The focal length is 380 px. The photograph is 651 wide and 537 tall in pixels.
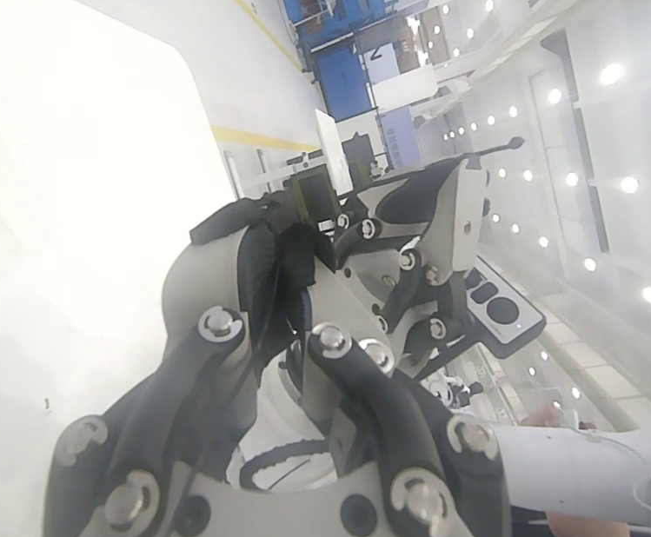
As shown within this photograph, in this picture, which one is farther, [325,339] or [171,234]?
[171,234]

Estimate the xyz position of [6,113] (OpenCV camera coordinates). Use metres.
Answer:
(-0.281, -0.137, 0.302)

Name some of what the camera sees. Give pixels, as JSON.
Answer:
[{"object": "dark strand", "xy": [184, 487]}]

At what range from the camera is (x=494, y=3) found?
5590 millimetres

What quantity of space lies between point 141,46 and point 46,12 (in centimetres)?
18.3

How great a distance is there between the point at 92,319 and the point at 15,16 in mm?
304

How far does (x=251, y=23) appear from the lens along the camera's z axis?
367.3 centimetres

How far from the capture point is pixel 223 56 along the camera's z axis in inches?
108.03

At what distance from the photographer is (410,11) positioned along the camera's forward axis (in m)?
5.152

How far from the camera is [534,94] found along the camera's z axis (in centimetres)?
605.8

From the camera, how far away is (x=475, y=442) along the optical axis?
7.9 centimetres

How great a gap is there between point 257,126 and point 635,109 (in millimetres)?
4649

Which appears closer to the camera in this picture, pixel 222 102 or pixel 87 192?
pixel 87 192

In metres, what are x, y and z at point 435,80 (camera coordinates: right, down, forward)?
(1.687, -2.987, 6.086)

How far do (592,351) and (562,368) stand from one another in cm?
50.5

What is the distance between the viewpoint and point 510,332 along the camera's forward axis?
0.254m

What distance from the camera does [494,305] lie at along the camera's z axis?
26.3 centimetres

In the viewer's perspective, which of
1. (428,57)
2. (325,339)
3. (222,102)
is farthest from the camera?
(428,57)
